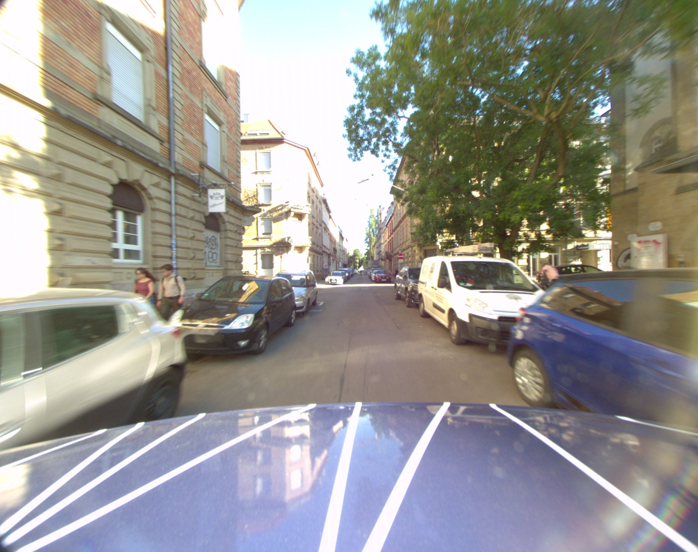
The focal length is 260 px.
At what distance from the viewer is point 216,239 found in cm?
1119

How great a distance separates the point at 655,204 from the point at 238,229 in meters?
16.8

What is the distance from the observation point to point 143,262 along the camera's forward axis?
757cm

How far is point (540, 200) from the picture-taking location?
7874 millimetres

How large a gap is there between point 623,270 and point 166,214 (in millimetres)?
20462

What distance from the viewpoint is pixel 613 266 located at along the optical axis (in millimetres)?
13534

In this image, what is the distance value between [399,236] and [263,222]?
2292 cm

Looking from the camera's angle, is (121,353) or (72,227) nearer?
(121,353)

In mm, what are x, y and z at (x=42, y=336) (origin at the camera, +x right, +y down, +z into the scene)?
(-2082, 411, 1873)

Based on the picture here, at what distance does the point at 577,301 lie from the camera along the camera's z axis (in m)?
2.33

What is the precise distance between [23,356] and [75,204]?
18.3 feet

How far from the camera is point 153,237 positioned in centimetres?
764

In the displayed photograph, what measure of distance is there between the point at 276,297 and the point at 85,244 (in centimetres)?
412

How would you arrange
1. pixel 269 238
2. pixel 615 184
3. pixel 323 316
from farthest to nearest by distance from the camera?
pixel 269 238
pixel 615 184
pixel 323 316

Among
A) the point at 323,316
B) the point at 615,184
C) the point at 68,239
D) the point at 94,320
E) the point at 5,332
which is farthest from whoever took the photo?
the point at 615,184

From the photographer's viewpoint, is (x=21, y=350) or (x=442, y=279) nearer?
(x=21, y=350)

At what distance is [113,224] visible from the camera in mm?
6941

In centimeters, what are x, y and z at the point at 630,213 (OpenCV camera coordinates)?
(1425, -315, 1258)

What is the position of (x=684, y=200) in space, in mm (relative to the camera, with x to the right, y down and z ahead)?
(11198, -2500, 8220)

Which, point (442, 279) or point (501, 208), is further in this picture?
point (501, 208)

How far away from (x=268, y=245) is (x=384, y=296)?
15341mm

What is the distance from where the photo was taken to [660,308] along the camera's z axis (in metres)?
1.72

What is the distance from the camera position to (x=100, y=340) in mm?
2236
